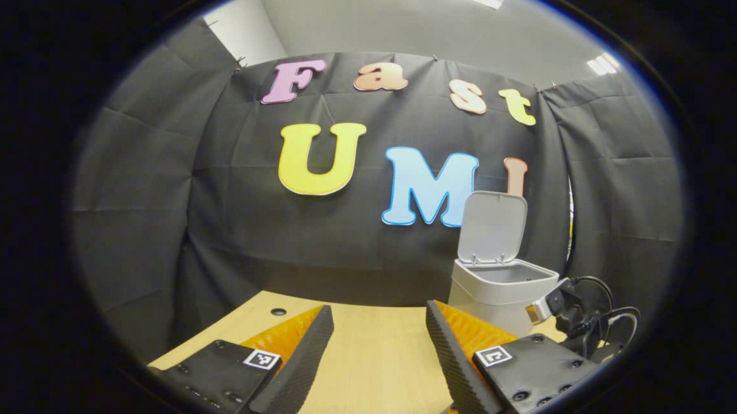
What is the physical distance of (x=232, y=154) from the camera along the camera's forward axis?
73.1 cm

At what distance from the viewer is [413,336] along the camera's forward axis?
20.95 inches

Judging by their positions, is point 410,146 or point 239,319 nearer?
point 239,319

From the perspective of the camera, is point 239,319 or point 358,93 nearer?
point 239,319

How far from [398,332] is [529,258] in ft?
2.594

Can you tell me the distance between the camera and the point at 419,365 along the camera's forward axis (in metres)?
0.387

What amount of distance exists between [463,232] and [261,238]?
711 mm

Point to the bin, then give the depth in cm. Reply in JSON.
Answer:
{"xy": [498, 293], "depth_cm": 27.6}

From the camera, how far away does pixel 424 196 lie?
2.544 ft

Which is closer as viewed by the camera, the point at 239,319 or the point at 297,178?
the point at 239,319

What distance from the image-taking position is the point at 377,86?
80.8 centimetres

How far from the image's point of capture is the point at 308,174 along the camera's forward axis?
73.4 centimetres

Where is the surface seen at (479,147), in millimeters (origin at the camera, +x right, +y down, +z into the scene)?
(509, -320, 815)

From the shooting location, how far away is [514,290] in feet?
0.867

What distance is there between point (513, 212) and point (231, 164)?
3.499 ft

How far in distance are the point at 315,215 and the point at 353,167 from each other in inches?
9.73

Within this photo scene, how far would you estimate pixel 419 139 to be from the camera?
804 mm

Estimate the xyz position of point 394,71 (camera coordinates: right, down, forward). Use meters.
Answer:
(0.122, -0.784, 0.823)
